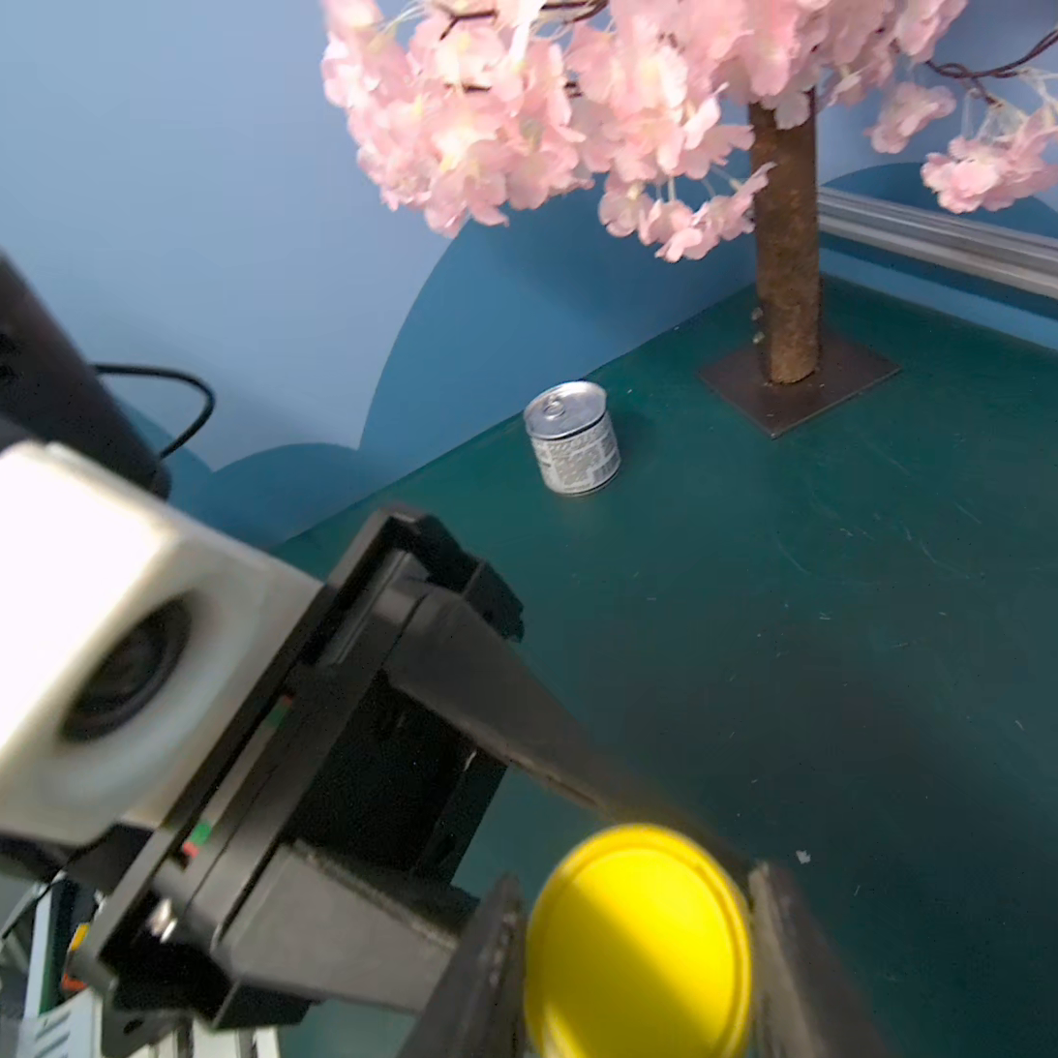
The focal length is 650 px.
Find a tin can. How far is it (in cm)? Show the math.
Position in the image: (570, 425)
Opposite edges: (559, 385), (584, 493)
Apparent span = √((584 − 559)² + (493 − 385)²) = 111 px
Actual span ≈ 9.7 cm
Distance = focal length × actual span / apparent span = 650 × 9.7 / 111 = 56.8 cm
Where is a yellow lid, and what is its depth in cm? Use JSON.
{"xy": [641, 965], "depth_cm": 8.7}
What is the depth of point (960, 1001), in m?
0.284
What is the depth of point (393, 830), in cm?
14.7
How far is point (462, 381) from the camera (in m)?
0.687
